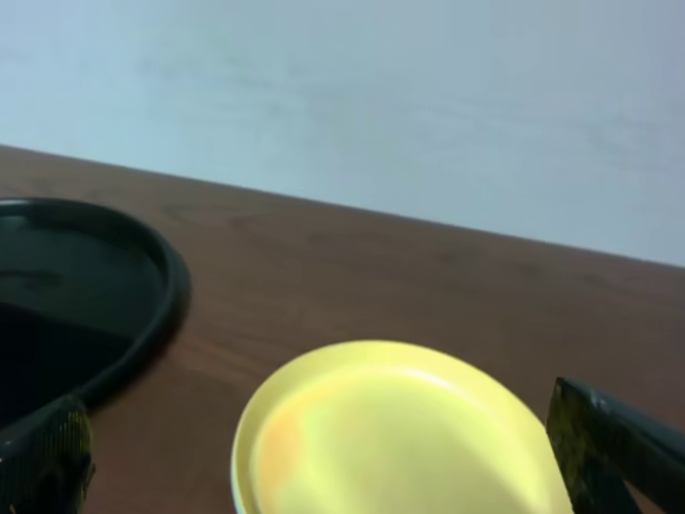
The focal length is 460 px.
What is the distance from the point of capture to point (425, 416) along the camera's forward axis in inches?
12.38

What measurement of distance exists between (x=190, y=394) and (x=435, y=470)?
0.168 meters

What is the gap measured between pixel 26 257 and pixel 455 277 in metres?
0.437

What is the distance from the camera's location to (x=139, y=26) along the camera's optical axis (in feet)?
1.840

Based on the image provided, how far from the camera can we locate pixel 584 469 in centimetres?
8.8

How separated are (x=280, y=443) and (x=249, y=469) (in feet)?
0.094

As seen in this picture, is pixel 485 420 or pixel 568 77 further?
pixel 568 77

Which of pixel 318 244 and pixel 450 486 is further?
pixel 318 244

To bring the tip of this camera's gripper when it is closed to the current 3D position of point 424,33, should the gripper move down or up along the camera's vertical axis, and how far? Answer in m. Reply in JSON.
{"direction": "up", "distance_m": 0.278}

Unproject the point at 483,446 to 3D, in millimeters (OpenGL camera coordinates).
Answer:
(88, -119, -300)

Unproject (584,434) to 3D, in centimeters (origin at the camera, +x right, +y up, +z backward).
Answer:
(4.3, -3.2, -8.7)

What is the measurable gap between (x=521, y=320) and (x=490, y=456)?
7.17 inches

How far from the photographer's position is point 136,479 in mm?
256

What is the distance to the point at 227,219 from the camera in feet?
1.838

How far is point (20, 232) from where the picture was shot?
18.49 inches

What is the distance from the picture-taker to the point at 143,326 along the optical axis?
0.365 m

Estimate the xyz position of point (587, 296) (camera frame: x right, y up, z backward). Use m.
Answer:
(0.253, -0.041, -0.501)

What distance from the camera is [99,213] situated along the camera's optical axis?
0.494 metres

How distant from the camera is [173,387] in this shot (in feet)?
1.046

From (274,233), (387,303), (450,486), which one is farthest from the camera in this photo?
(274,233)

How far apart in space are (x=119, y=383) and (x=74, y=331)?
7.5 cm

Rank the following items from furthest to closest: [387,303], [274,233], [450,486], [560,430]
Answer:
[274,233]
[387,303]
[450,486]
[560,430]

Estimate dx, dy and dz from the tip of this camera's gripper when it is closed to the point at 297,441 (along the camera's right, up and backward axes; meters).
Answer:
(-0.020, -0.080, -0.190)

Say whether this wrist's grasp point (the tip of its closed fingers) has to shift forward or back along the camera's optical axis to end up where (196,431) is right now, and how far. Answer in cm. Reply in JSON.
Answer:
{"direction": "forward", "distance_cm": 19.6}

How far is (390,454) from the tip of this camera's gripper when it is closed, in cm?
21.5

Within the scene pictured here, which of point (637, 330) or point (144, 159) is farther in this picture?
point (144, 159)

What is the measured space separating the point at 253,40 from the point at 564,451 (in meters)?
0.560
